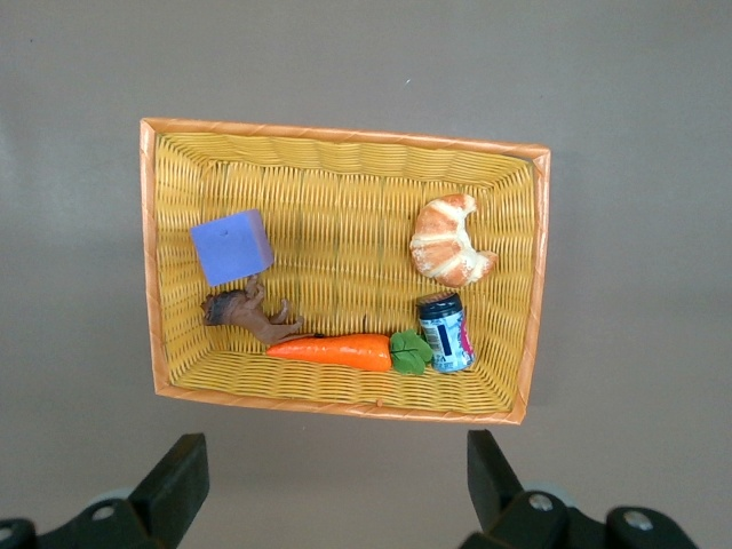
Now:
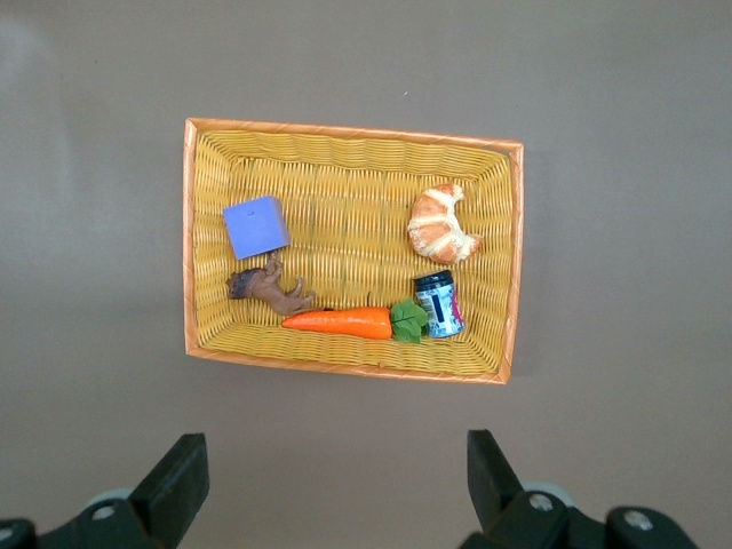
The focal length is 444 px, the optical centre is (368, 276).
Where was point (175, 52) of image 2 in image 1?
[127, 27]
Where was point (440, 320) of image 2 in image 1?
[447, 353]
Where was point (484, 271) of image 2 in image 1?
[497, 293]
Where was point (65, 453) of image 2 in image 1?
[30, 489]
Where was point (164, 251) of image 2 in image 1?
[127, 268]
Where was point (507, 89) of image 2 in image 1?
[530, 76]
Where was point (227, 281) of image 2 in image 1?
[201, 305]
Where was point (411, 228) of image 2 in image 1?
[414, 246]
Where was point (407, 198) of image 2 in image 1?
[409, 207]
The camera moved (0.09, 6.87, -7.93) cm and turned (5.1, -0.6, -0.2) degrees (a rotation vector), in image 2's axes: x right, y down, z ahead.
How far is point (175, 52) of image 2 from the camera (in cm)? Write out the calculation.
In image 1: (127, 27)
Lens distortion: small
With the camera's turn undone = (127, 27) rotated by (-5.1, 0.6, 0.2) degrees = (144, 77)
Disparity in x = 144 - 175 = -31 px
Pixels from centre = 144 - 368 = -224 px
Depth = (focal length * move right - pixels from centre * move ahead) / disparity = (444 * 0.09 - (-224) * (-7.93)) / (-31) = (39.96 - 1776.32) / (-31) = -1736.36 / (-31) = 56.0 cm
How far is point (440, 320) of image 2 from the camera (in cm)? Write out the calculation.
In image 1: (447, 353)
Lens distortion: small
With the camera's turn undone = (447, 353) rotated by (-5.1, 0.6, 0.2) degrees = (453, 395)
Disparity in y = 395 - 320 = 75 px
Pixels from centre = 395 - 276 = 119 px
Depth = (focal length * move down - pixels from centre * move ahead) / disparity = (444 * 6.87 - 119 * (-7.93)) / 75 = (3050.28 - (-943.67)) / 75 = 3993.95 / 75 = 53.3 cm
